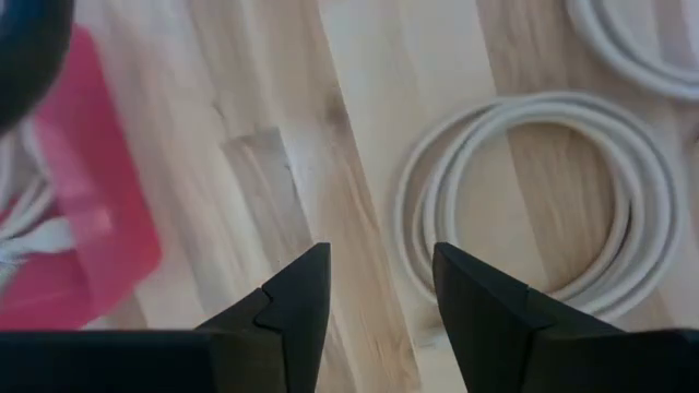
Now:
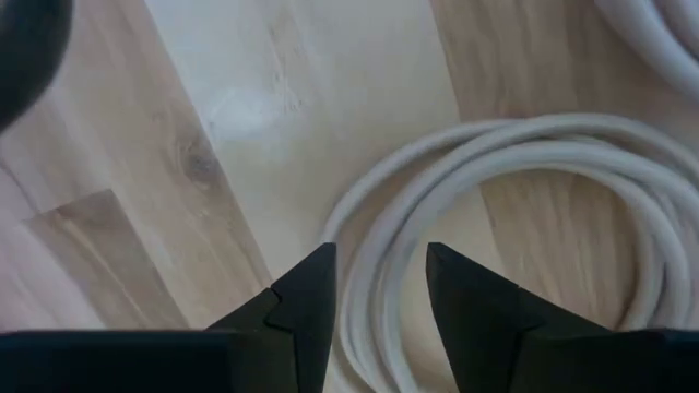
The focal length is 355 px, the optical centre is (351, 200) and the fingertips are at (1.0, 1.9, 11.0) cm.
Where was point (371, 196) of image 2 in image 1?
[436, 141]
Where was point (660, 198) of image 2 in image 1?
[625, 147]
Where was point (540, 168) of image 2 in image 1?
[547, 125]
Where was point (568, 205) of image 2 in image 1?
[566, 151]
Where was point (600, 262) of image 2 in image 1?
[588, 195]
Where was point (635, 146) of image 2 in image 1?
[606, 112]
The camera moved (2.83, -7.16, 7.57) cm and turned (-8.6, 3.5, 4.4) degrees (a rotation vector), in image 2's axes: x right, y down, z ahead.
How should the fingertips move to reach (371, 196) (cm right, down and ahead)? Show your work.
Same point in image 1: (436, 141)
Lens distortion: small
Without the rotation = (436, 141) rotated by (8.6, -3.5, -4.4) degrees = (409, 80)
Parallax in y = 80 - 196 = -116 px
Pixels from centre = 80 - 200 = -120 px
Depth = (focal length * move down - pixels from centre * move ahead) / parallax = (355 * (-7.16) - (-120) * 7.57) / (-116) = (-2541.8 - (-908.4)) / (-116) = -1633.4 / (-116) = 14.1 cm
Right of the camera = (x - centre x) * depth / focal length = (371 - 351) * 14.1 / 355 = 0.8 cm
Down from the camera = (y - centre y) * depth / focal length = (196 - 200) * 14.1 / 355 = -0.2 cm
Offset = (right, down, depth) - fingertips = (0.8, -0.2, 14.1) - (1.0, 1.9, 11.0) = (-0.2, -2.1, 3.1) cm
Would the fingertips close on that exact spot? no
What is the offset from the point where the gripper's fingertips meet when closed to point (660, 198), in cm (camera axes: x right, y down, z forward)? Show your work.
Same point in image 1: (625, 147)
Lens distortion: small
Without the rotation = (625, 147) rotated by (8.6, -3.5, -4.4) degrees = (595, 74)
Parallax in y = 74 - 198 = -124 px
Pixels from centre = 74 - 200 = -126 px
Depth = (focal length * move down - pixels from centre * move ahead) / parallax = (355 * (-7.16) - (-126) * 7.57) / (-124) = (-2541.8 - (-953.82)) / (-124) = -1587.98 / (-124) = 12.8 cm
Right of the camera: about 11.3 cm
Down from the camera: about -0.1 cm
Offset = (right, down, depth) - fingertips = (11.3, -0.1, 12.8) - (1.0, 1.9, 11.0) = (10.3, -2.0, 1.8) cm
Would the fingertips close on that exact spot? no
